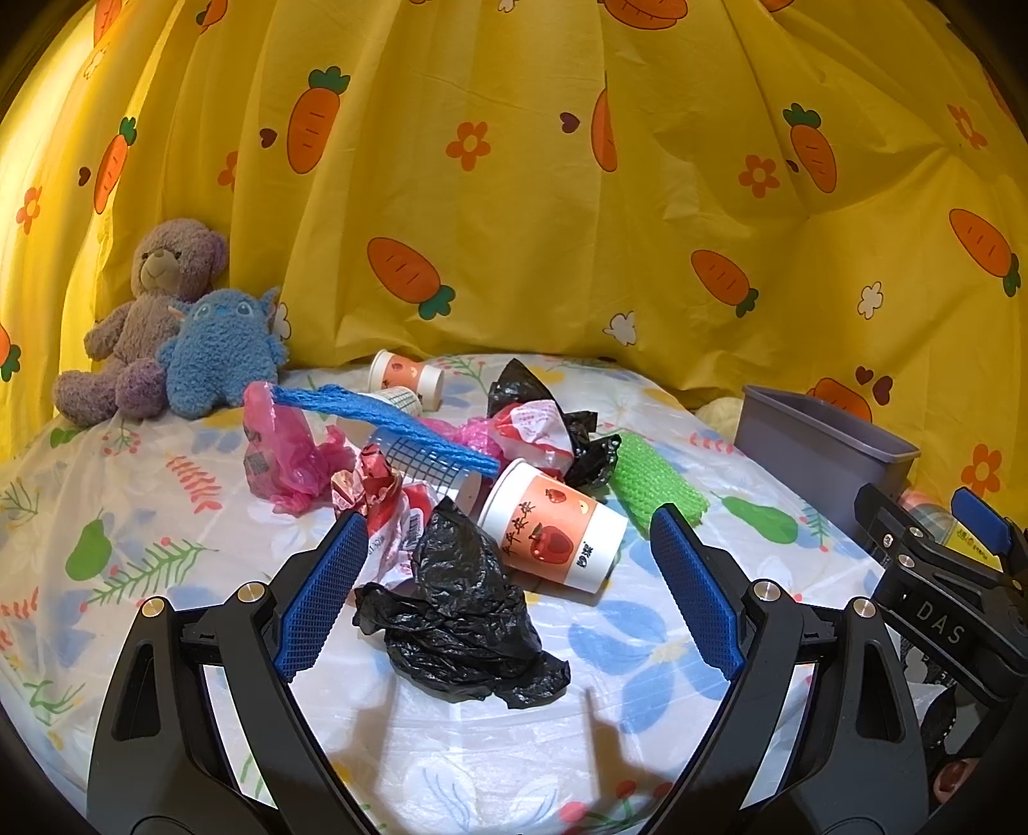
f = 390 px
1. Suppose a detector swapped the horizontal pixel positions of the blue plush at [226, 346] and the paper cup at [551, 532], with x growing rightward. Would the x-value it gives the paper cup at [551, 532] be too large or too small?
Too small
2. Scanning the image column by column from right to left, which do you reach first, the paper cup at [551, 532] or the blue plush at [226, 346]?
The paper cup
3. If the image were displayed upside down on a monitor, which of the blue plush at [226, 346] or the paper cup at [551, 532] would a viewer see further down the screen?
The blue plush
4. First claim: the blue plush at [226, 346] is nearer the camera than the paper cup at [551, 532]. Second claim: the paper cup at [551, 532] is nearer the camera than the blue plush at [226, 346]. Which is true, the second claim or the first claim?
The second claim
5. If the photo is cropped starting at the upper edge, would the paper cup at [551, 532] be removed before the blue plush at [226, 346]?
No
